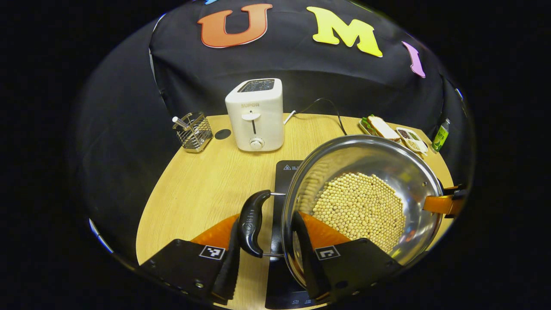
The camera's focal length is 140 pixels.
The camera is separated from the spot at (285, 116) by 47.3 centimetres.
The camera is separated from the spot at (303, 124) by 43.5 centimetres.
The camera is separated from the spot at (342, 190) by 19.9 centimetres.
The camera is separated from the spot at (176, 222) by 19.2 centimetres.
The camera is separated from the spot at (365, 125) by 39.5 centimetres.
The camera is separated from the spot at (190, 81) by 40.6 centimetres.
